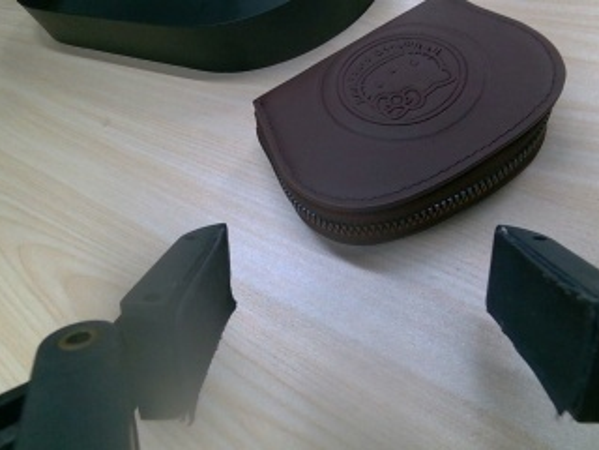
<question>Between point column 452, row 90 and point column 530, row 374, which is nearer the lens?</question>
<answer>Point column 530, row 374.</answer>
<question>Give me the depth of point column 581, row 295.</question>
<answer>0.065m.</answer>
<question>camera to point column 148, row 70 distance pls</question>
<answer>0.254m.</answer>
<question>Looking at this photo, is point column 319, row 420 or point column 120, row 164 farther from where the picture was taken?</question>
<answer>Point column 120, row 164.</answer>
<question>Need depth of point column 287, row 362 from the camera.</question>
<answer>0.138m.</answer>
